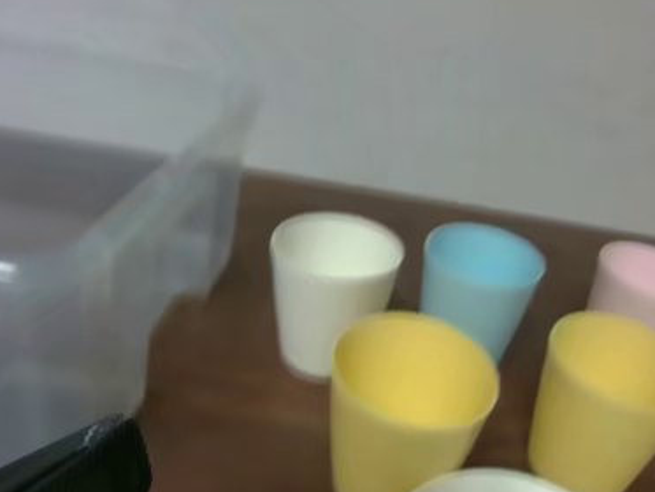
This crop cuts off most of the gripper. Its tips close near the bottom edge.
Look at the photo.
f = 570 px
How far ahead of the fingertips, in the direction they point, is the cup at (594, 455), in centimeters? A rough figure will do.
14
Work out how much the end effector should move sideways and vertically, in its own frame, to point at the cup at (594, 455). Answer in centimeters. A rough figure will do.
9 to the right, 13 down
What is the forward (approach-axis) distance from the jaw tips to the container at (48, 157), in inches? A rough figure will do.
13
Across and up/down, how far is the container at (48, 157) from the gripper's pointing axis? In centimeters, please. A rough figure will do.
26 to the left, 3 down
